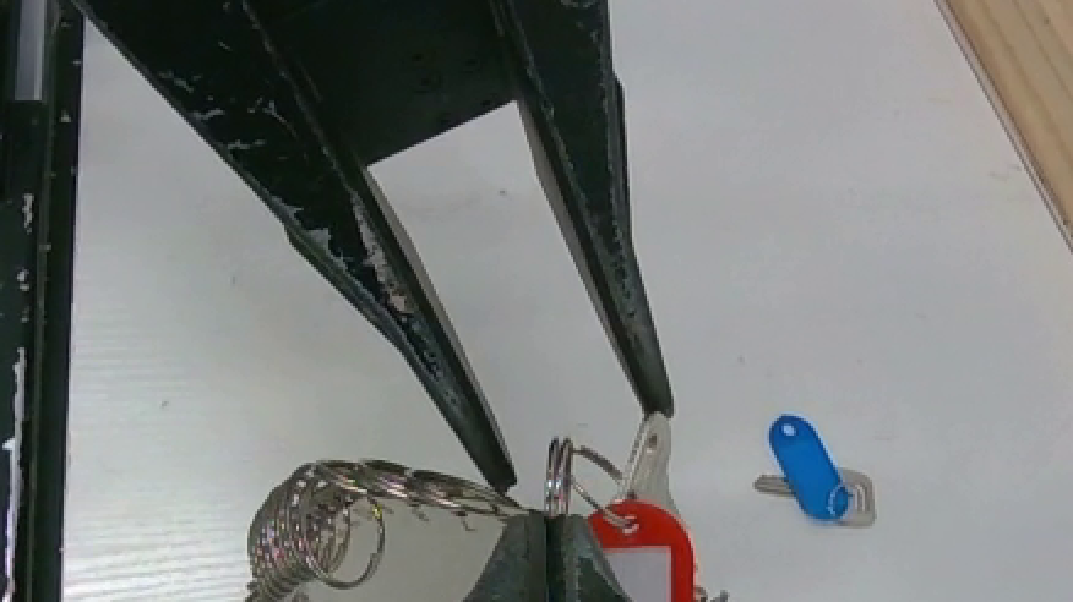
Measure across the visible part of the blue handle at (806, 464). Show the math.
Real span ≈ 4.9 cm
Edge pixels: (780, 417), (836, 520)
Span in the image = √((836 − 780)² + (520 − 417)²) = 117 px
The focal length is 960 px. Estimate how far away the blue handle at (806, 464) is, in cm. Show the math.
Distance = focal length × real span / span in the image = 960 × 4.9 / 117 = 40.2 cm
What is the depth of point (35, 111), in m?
0.390
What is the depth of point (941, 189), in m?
0.485
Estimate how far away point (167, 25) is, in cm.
12.9
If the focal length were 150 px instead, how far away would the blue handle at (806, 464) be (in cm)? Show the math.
Distance = focal length × real span / span in the image = 150 × 4.9 / 117 = 6.3 cm
